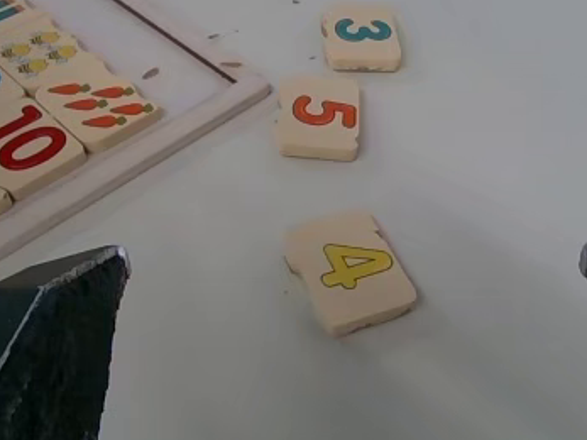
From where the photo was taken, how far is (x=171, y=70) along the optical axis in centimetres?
23.0

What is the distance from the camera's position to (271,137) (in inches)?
8.32

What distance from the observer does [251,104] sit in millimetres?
221

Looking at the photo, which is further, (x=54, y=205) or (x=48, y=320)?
(x=54, y=205)

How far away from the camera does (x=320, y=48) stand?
244mm

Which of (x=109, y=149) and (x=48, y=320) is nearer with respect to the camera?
(x=48, y=320)

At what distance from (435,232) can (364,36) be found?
9.1 cm

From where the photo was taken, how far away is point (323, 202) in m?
0.195

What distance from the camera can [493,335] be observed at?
16.6 centimetres

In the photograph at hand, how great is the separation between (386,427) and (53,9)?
0.644 ft

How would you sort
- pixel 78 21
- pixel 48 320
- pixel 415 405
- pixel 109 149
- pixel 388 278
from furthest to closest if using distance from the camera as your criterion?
pixel 78 21, pixel 109 149, pixel 388 278, pixel 415 405, pixel 48 320

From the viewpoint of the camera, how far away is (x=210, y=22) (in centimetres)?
25.1

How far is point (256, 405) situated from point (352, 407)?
0.073 ft

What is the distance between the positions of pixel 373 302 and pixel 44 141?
0.110 meters

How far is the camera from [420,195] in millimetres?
197

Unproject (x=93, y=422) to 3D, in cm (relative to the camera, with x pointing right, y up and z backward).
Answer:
(-2.6, -2.6, -8.5)

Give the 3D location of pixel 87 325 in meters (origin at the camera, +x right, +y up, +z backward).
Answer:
(-0.026, -0.014, -0.084)

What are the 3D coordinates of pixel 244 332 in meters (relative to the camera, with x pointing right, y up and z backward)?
(-0.012, -0.028, -0.164)

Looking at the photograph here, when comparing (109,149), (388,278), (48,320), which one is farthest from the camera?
(109,149)

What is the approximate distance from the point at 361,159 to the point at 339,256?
0.136 feet

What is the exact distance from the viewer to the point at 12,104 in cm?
21.0

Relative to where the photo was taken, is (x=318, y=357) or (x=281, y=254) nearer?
(x=318, y=357)

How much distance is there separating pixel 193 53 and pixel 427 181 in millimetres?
97
